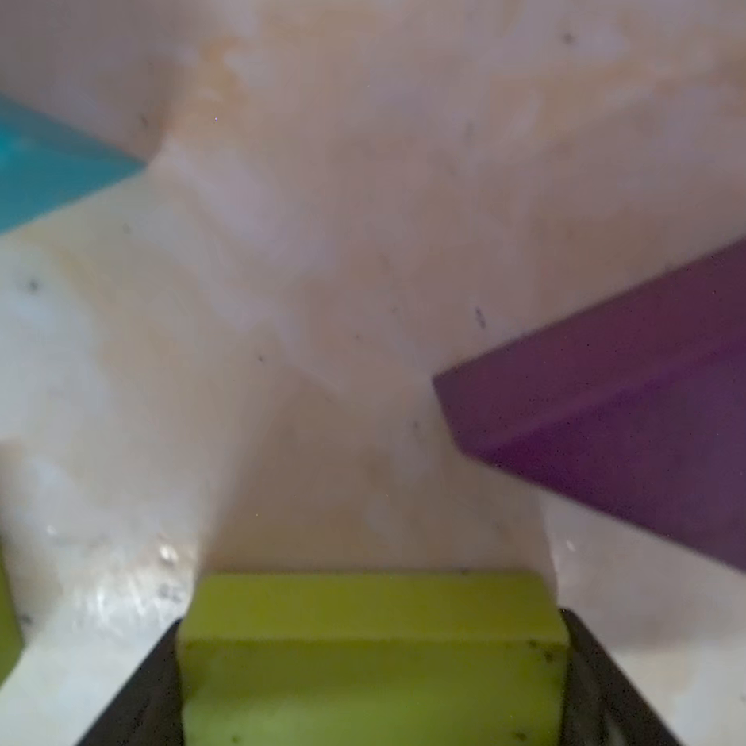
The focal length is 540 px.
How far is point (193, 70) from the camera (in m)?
0.079
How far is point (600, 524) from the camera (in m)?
0.096
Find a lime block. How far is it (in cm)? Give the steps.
Position in the image: (372, 707)
Endpoints: (183, 684), (564, 683)
Span in the image = √((564 - 183)² + (684 - 683)²) = 381 px
True span ≈ 5.8 cm
Depth = focal length × true span / span in the image = 540 × 5.8 / 381 = 8.2 cm
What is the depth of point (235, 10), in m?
0.078
